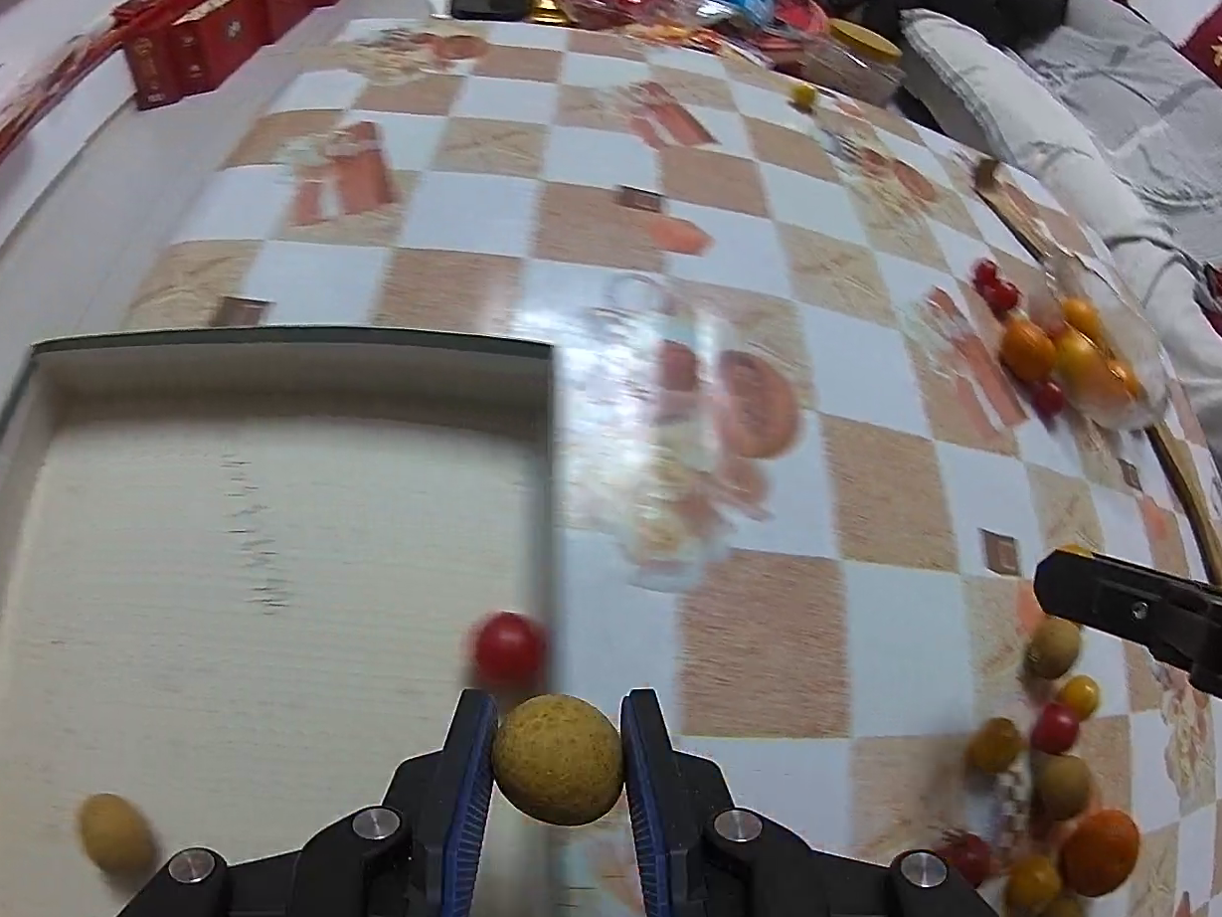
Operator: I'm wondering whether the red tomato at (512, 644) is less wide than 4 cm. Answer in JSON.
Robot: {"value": true}
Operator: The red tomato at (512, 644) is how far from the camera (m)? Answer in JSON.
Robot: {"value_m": 0.170}
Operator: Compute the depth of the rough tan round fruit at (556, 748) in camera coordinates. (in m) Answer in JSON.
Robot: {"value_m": 0.107}
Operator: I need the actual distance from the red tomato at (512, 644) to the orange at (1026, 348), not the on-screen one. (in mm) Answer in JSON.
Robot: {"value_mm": 314}
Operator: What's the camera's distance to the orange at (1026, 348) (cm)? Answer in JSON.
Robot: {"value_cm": 25.2}
